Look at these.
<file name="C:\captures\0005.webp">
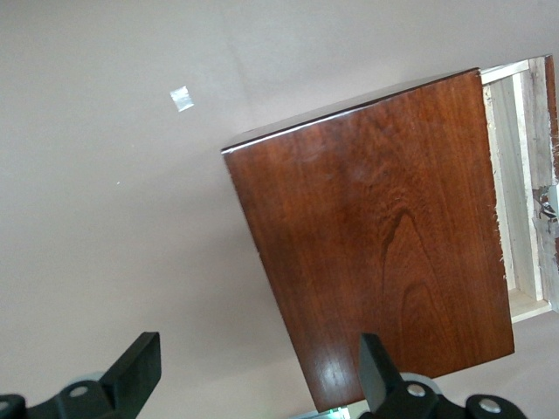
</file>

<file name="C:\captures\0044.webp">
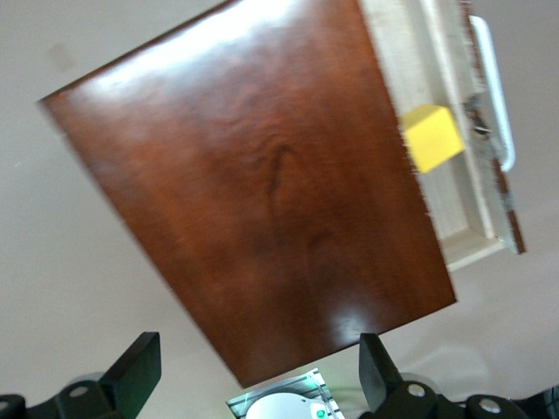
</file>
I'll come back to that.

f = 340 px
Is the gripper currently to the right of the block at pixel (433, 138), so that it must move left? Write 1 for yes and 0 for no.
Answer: 0
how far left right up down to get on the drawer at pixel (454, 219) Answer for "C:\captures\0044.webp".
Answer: right 22.1 centimeters / up 3.3 centimeters
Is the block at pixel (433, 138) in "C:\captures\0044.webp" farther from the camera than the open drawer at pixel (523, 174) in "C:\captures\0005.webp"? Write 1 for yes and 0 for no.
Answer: 0
